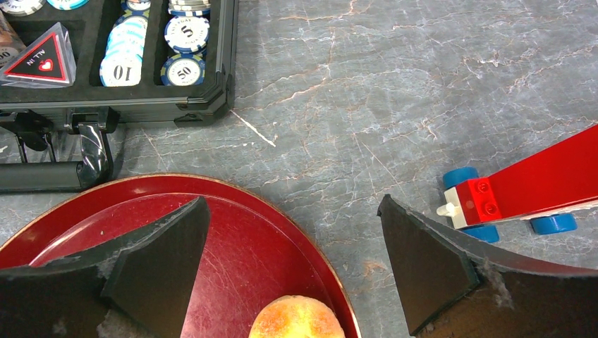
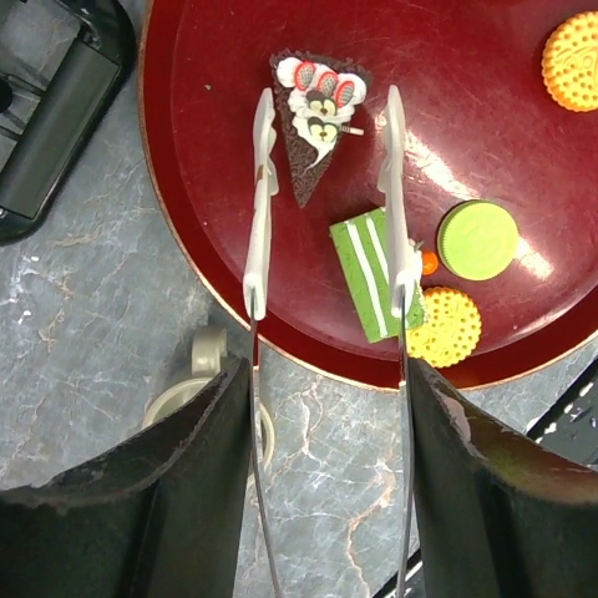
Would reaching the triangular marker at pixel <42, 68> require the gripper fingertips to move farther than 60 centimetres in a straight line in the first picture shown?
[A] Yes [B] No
B

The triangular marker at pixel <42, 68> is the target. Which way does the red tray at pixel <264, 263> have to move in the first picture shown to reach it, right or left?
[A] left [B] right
A

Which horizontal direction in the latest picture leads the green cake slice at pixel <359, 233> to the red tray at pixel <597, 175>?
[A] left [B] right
B

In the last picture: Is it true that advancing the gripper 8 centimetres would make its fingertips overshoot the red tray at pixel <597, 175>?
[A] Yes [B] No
B

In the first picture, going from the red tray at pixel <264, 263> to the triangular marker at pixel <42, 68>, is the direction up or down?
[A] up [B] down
A

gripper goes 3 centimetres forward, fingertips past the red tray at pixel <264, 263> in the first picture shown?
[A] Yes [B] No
A

